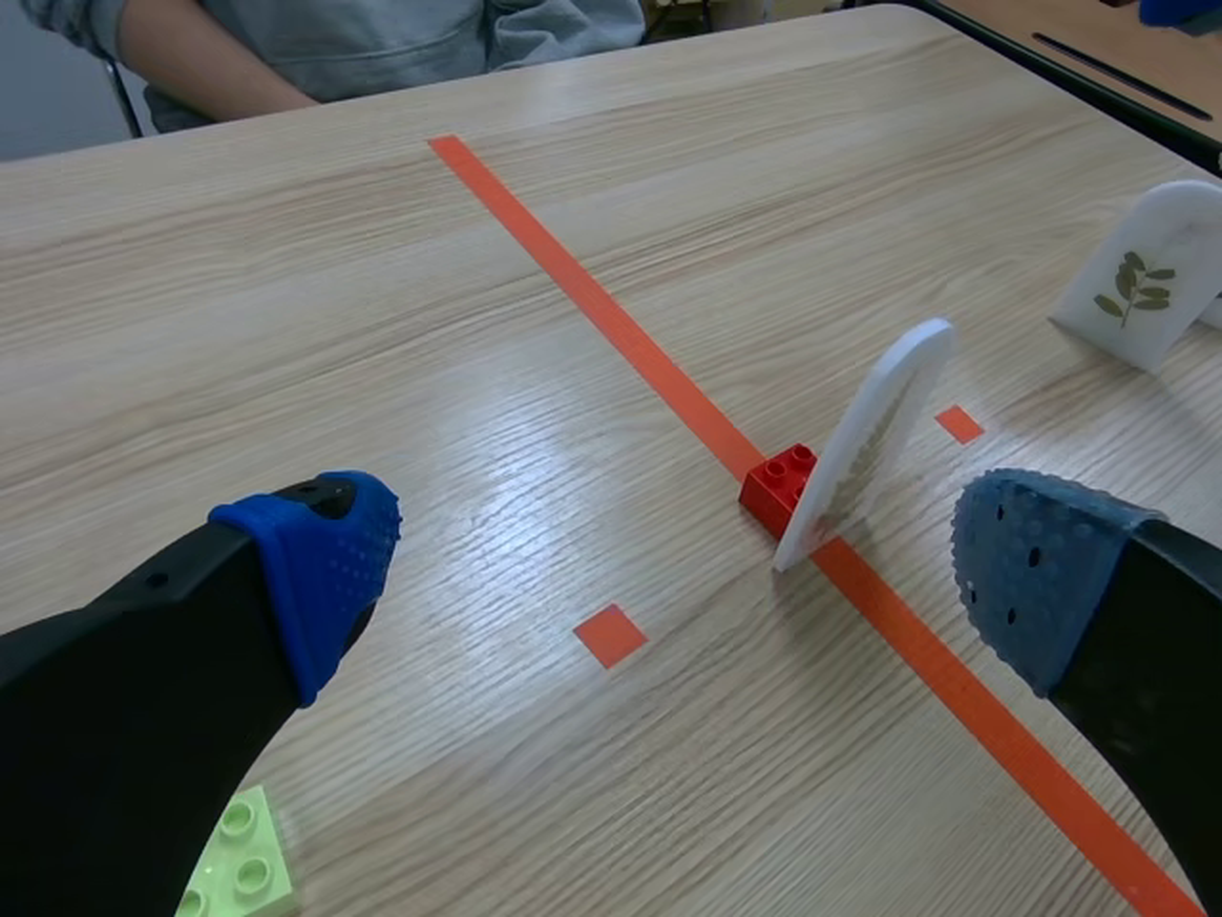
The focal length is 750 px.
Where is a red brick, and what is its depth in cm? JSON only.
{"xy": [781, 484], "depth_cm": 30.7}
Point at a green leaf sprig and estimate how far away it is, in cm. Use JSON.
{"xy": [1140, 287], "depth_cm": 40.0}
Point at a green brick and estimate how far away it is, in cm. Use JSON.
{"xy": [239, 870], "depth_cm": 20.9}
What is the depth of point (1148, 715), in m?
0.08
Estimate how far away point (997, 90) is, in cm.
61.8
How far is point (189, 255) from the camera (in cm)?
36.9
